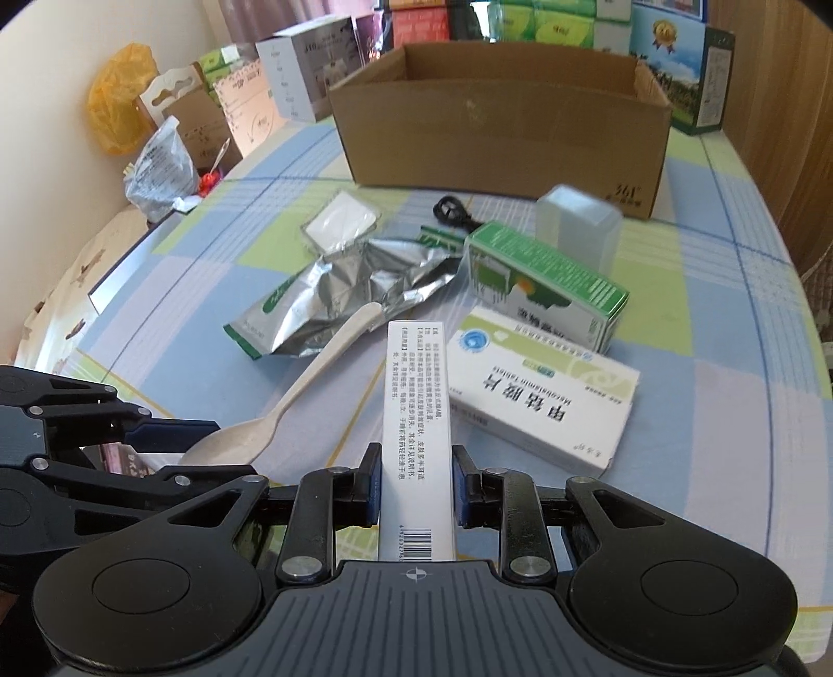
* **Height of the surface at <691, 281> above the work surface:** 0.0 cm
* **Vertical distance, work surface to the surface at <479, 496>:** 12.4 cm
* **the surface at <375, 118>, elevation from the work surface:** 9.0 cm
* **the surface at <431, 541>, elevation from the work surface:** 10.2 cm
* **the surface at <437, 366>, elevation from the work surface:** 10.2 cm
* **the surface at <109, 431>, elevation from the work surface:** 11.0 cm
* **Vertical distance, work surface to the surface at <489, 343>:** 2.4 cm
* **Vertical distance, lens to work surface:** 22.5 cm
